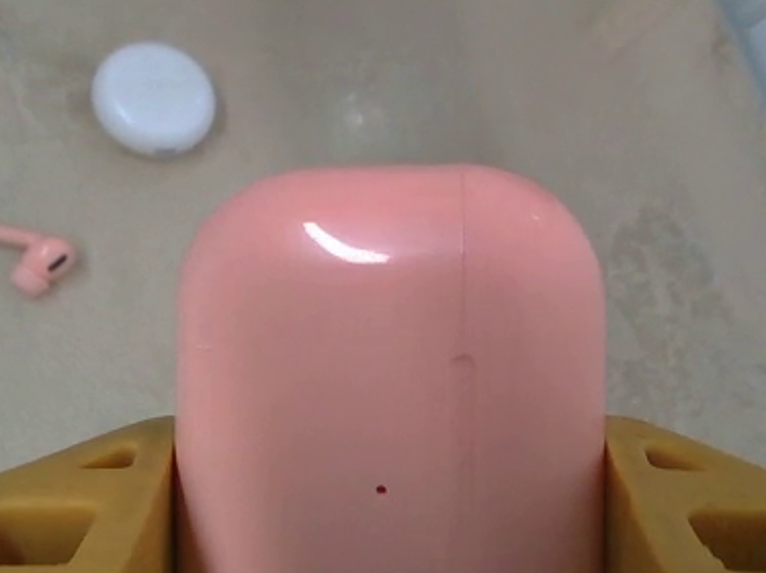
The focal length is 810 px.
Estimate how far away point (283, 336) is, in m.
0.08
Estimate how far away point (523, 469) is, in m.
0.08
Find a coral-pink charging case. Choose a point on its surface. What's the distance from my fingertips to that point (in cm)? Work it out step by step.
Where the fingertips would meet: at (394, 459), depth ≈ 9.4 cm
Coral-pink charging case: at (390, 363), depth ≈ 7.5 cm
Forward = object depth - fingertip depth = 7.5 - 9.4 = -1.9 cm
Right of the fingertips ≈ -0.1 cm
Down from the fingertips ≈ -1.6 cm
Distance = √(forward² + right² + down²) = √((-1.9)² + (-0.1)² + (-1.6)²) = 2.5 cm
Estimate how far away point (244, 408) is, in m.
0.08
